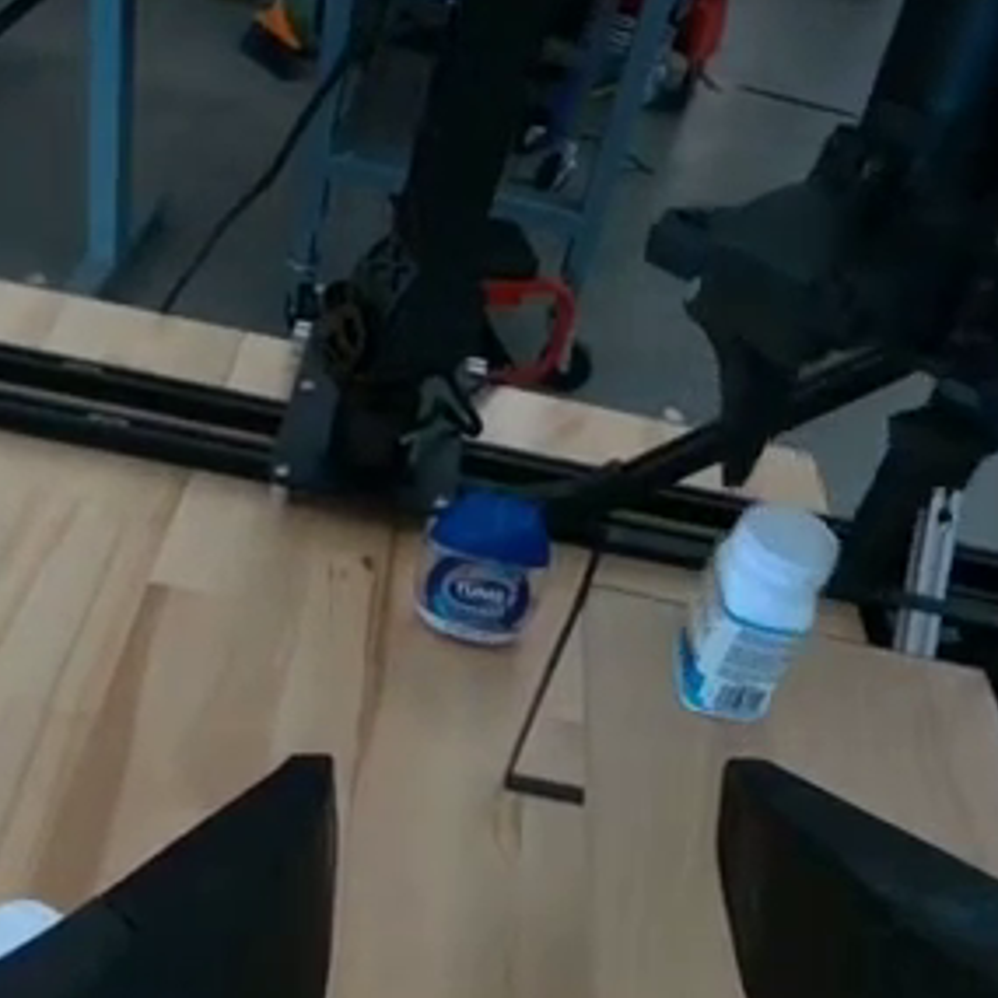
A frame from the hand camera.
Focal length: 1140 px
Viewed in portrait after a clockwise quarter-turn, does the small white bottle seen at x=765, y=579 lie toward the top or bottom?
bottom
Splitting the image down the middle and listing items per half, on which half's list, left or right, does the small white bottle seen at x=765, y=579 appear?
right
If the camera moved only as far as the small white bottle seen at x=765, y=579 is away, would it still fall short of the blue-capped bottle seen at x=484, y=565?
yes
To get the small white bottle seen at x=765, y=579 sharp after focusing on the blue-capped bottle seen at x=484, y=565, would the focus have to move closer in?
yes
